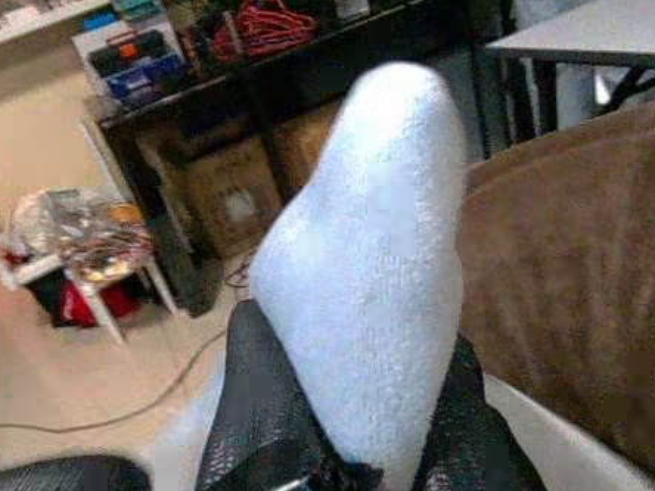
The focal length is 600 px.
further back: the point at (x=486, y=251) or the point at (x=303, y=323): the point at (x=486, y=251)
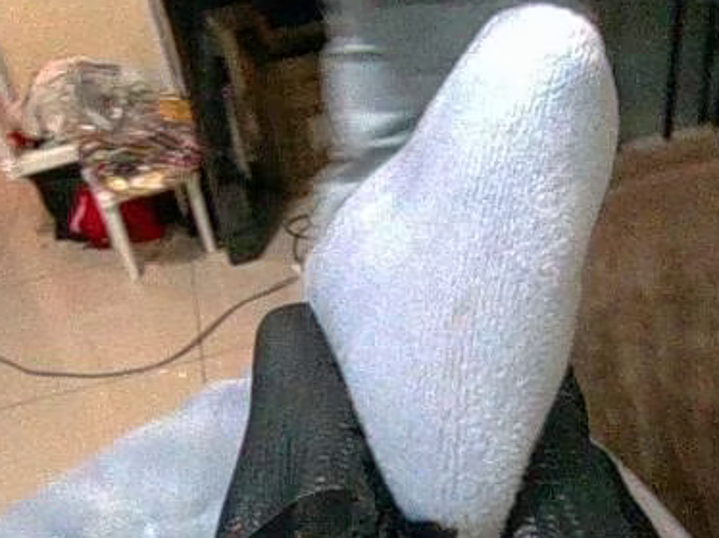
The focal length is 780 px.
further back: the point at (x=602, y=181) or the point at (x=666, y=490): the point at (x=666, y=490)
